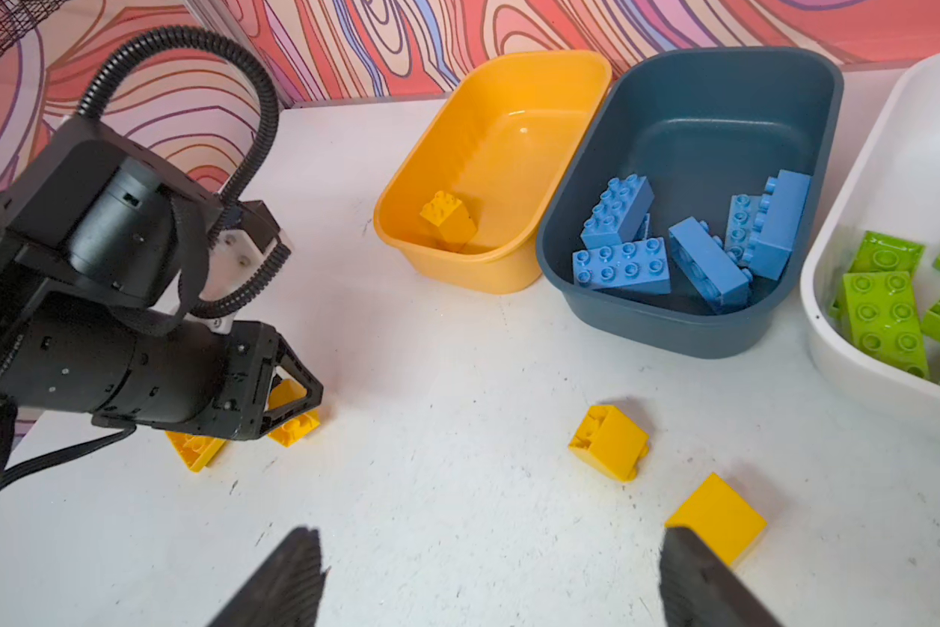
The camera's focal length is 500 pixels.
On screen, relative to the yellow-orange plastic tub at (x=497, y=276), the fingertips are lower.
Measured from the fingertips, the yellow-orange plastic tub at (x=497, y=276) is 12.0 inches away.
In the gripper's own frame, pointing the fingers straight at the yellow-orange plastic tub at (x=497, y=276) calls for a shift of 0.6 inches right and 3.8 inches down.
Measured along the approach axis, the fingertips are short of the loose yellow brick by 4.4 inches.
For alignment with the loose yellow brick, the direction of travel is right.
